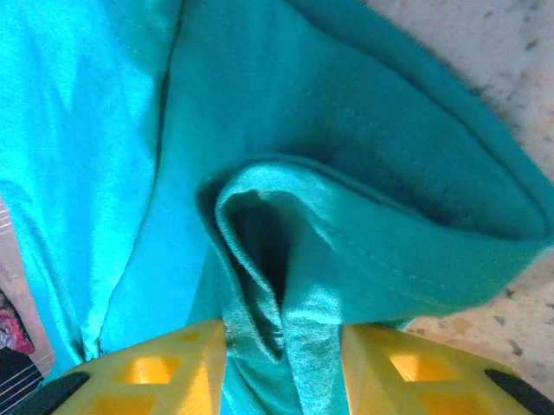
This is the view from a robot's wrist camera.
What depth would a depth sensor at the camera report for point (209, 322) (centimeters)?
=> 9 centimeters
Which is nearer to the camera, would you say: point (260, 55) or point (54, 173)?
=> point (260, 55)
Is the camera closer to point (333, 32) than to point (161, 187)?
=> yes
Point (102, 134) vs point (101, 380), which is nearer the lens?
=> point (101, 380)
